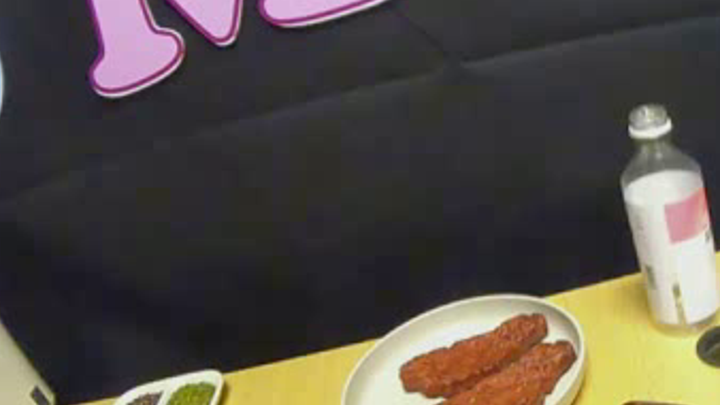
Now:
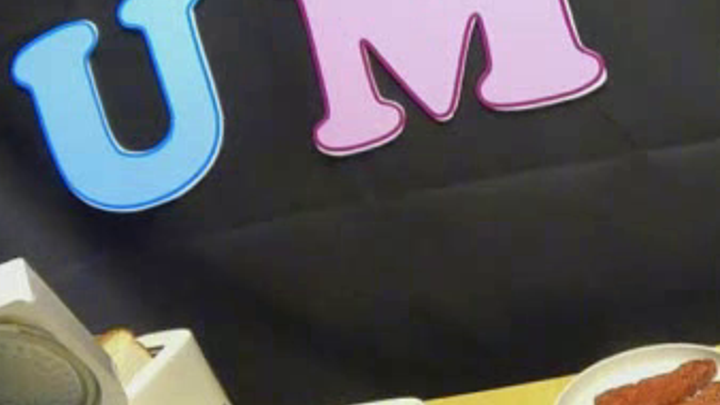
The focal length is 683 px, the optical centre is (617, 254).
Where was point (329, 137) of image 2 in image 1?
[105, 77]
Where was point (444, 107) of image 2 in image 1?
[225, 30]
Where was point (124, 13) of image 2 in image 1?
out of view
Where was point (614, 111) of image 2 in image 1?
[422, 19]
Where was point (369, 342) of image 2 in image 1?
[187, 305]
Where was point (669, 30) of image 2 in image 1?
out of view
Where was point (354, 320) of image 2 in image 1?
[155, 285]
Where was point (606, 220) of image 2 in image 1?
[418, 149]
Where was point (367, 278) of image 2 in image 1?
[161, 235]
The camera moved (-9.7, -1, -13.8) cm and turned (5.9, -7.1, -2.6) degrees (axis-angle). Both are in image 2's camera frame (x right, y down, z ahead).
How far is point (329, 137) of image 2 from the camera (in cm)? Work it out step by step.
Same point in image 1: (105, 77)
Lens distortion: too large to triangulate
Depth by eye ≈ 73.7 cm
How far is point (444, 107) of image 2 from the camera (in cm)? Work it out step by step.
Same point in image 1: (225, 30)
Lens distortion: too large to triangulate
Depth by eye ≈ 74.7 cm
